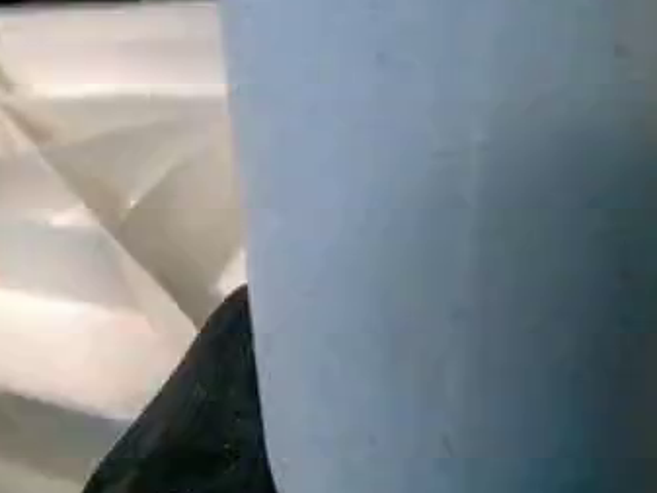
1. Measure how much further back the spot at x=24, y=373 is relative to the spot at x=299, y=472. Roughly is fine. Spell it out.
nineteen centimetres
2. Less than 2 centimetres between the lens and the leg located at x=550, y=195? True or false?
false
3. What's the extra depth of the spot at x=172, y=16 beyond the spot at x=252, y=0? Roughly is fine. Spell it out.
forty-nine centimetres
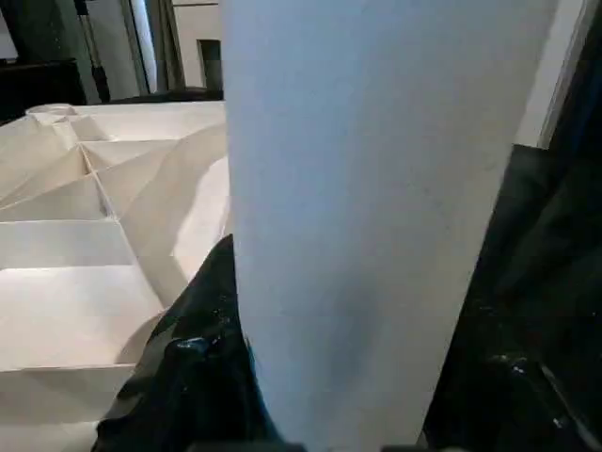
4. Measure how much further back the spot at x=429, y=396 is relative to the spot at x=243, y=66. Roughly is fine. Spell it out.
three centimetres
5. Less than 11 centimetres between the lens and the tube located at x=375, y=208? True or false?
true
